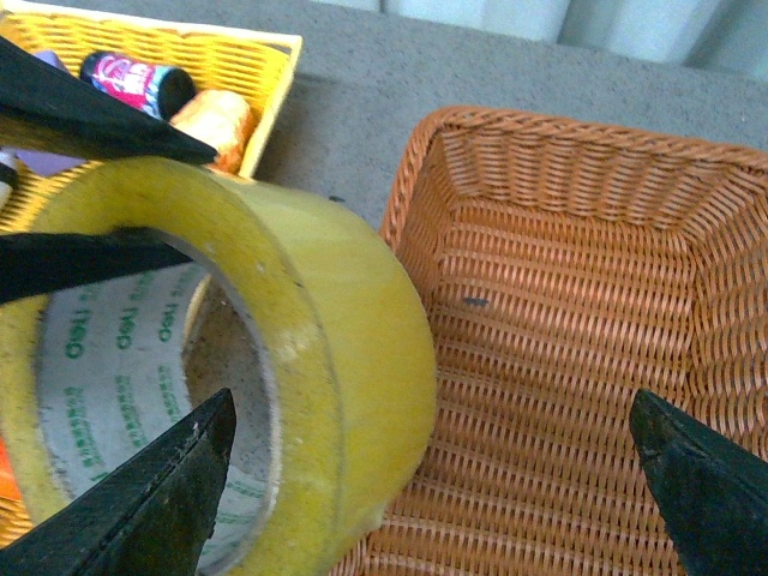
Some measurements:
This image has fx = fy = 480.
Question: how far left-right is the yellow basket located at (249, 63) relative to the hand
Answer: 0.115 m to the left

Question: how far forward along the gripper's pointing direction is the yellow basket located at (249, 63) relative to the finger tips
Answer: 0.335 m

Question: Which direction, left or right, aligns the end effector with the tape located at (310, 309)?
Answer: left

